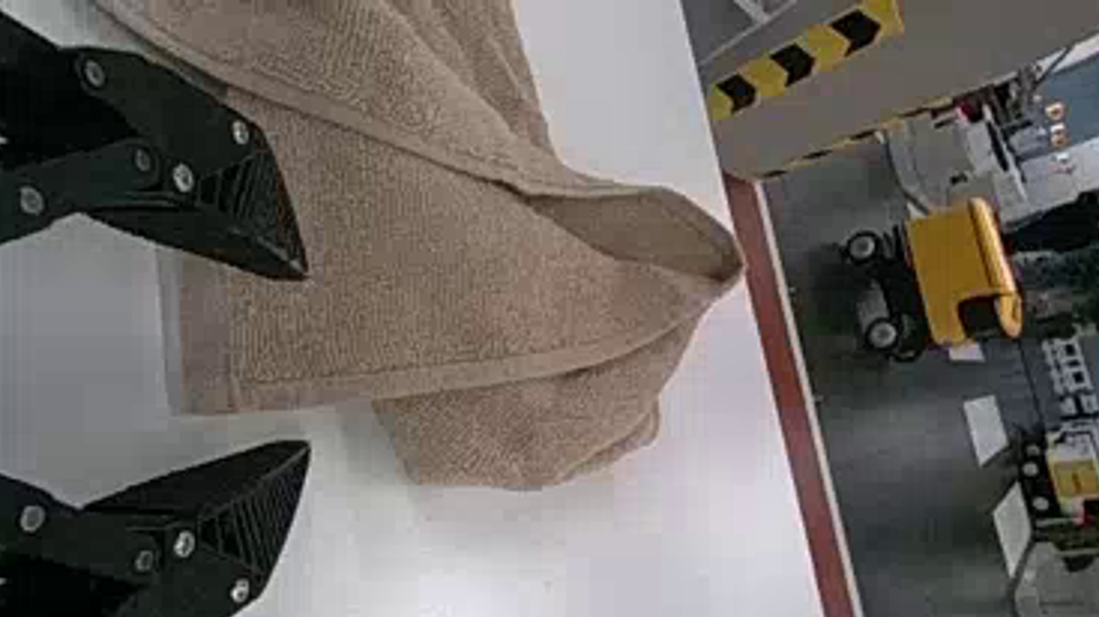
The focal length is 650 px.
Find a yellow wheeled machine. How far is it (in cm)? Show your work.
Position in the image: (938, 301)
Opposite edges: (914, 220), (949, 344)
Size in the image = √((949 - 914)² + (344 - 220)²) = 129 px
Physical size ≈ 71.3 cm
Distance = focal length · physical size / size in the image = 650 · 71.3 / 129 = 359.3 cm
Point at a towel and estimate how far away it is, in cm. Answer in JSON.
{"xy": [501, 301], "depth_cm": 26.6}
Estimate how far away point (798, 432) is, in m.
2.753
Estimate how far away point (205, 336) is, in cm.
21.3
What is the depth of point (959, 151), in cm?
577.3
